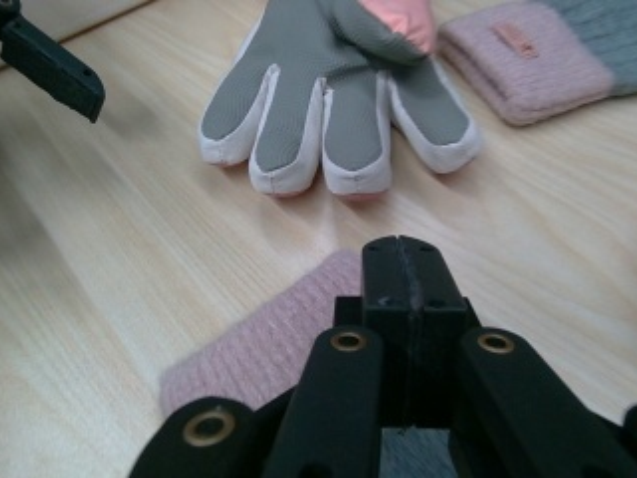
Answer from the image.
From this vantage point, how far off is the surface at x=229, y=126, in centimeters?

I'd estimate 18.5 centimeters.

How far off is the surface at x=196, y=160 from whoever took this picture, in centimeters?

Its depth is about 21.1 centimeters.

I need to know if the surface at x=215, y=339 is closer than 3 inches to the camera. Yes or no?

no

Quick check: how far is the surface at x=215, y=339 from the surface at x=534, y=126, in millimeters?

168 millimeters

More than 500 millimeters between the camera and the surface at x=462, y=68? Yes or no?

no

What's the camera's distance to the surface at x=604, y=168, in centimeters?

17.6 centimeters from the camera.

